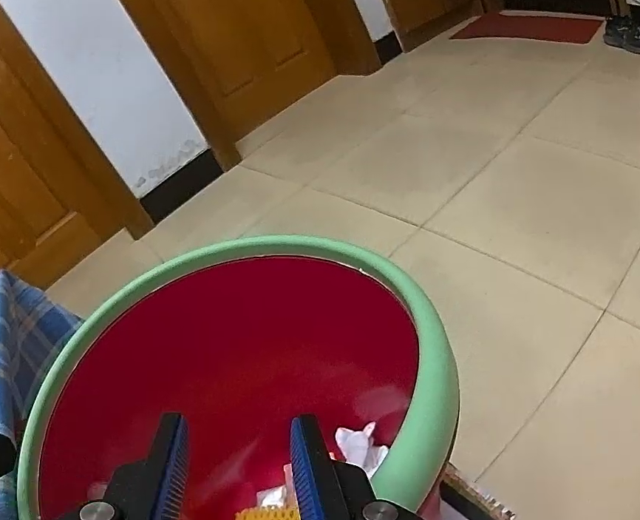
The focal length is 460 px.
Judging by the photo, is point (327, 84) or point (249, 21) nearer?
point (249, 21)

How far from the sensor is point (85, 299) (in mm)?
1469

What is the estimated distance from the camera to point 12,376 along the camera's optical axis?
274mm

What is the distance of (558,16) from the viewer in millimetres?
1968

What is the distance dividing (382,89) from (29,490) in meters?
1.94

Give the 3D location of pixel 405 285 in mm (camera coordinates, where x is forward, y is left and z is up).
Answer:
(213, -40, -12)

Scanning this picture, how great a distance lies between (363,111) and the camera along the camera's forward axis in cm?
175.6

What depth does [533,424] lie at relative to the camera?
0.64 metres

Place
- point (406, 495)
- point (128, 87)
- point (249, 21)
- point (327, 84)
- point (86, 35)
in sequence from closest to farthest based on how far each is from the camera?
1. point (406, 495)
2. point (86, 35)
3. point (128, 87)
4. point (249, 21)
5. point (327, 84)

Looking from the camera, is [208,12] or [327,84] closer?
[208,12]

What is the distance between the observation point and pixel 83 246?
5.640ft

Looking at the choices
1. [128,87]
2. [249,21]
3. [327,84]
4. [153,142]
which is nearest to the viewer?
[128,87]

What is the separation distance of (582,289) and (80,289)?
5.234 ft

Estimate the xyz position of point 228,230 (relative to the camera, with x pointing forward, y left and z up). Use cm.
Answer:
(144.2, 29.0, 9.6)

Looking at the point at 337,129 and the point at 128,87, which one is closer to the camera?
the point at 128,87

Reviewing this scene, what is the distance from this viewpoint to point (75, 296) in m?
1.52

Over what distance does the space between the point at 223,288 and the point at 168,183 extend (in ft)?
4.88

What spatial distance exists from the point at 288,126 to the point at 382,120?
45.3cm

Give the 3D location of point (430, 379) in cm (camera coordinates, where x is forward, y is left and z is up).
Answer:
(16.0, -4.1, -4.2)

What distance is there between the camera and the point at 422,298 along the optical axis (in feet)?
0.66

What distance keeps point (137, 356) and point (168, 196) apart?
1.50 meters

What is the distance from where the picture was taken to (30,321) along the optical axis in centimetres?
41.2

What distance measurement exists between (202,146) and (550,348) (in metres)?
1.44
